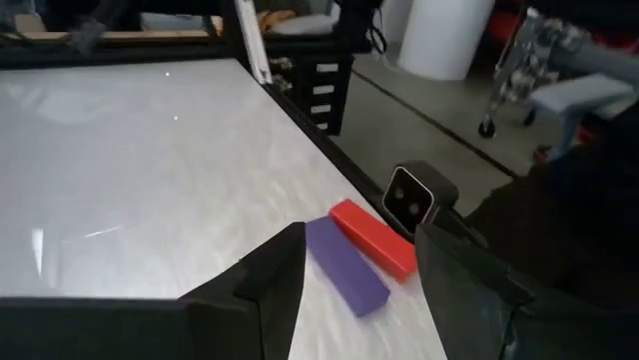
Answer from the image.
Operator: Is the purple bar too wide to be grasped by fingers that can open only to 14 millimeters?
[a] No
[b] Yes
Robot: b
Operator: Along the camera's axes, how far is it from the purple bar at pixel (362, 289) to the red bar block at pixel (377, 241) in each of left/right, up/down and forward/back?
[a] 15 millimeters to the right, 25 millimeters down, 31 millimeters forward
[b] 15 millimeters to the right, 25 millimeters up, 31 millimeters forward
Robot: b
